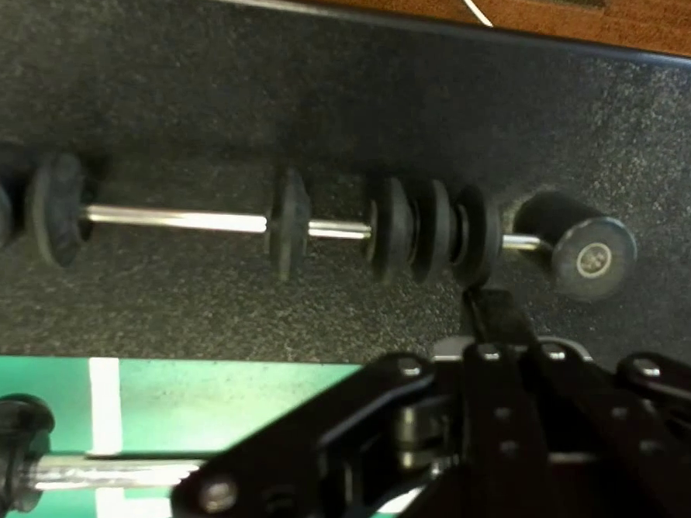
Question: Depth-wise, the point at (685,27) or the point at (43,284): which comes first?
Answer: It looks like the point at (43,284) is nearer.

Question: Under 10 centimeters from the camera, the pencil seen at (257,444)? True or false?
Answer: This photo doesn't show any pencil.

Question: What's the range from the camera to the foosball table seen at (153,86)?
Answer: It's about 16.4 centimeters away.

